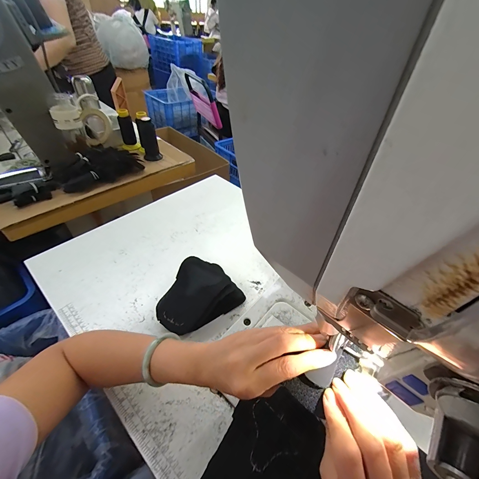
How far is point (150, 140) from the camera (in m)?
0.78
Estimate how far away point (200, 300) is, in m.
0.42
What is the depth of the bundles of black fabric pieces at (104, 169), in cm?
70.5
